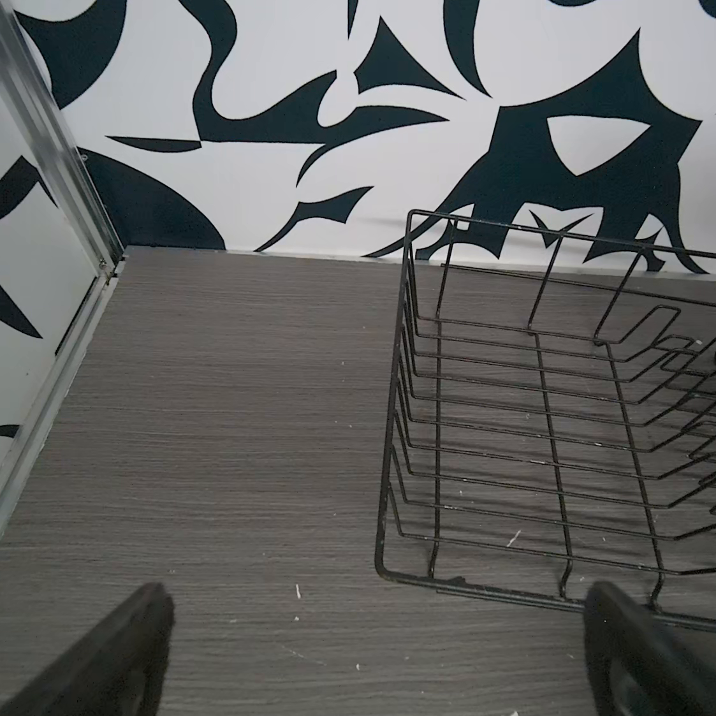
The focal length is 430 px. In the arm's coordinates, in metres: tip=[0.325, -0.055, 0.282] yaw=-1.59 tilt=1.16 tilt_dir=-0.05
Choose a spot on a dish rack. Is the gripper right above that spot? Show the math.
Dish rack: pixel (576, 460)
Spot straight below the gripper: (343, 698)
Gap right in the picture ~ 0.220 m
Gap up in the picture ~ 0.177 m
Picture right, in the arm's axes = (cos(yaw), sin(yaw)) = (cos(-1.59), sin(-1.59)) = (-0.019, -1.000)
Picture up, in the arm's axes = (-sin(yaw), cos(yaw)) = (1.000, -0.019)
Move = gap right * picture right + gap up * picture up = 0.220 * (-0.019, -1.000) + 0.177 * (1.000, -0.019) = (0.173, -0.223) m
Goal = tip + move = (0.325, -0.055) + (0.173, -0.223) = (0.498, -0.278) m
Length of the move = sqrt(0.173**2 + (-0.223)**2) = 0.282 m
Lined up (within 0.02 m)? 0.282 >= 0.02, so no
